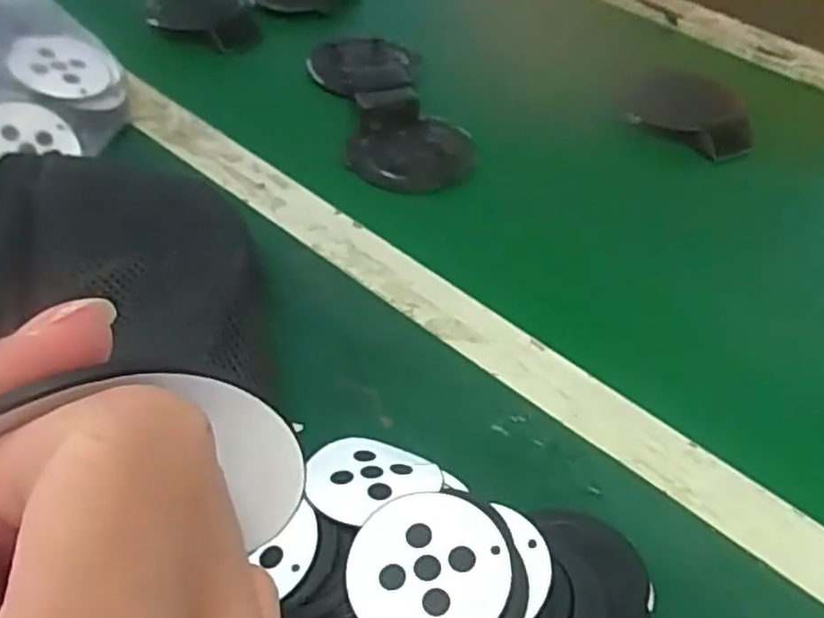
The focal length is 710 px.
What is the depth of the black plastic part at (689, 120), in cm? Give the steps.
Edges: (632, 91), (752, 146)
Real size ≈ 9.9 cm
Apparent size = sqrt((752 - 632)^2 + (146 - 91)^2) = 132 px
Depth = focal length * real size / apparent size = 710 * 9.9 / 132 = 53.2 cm
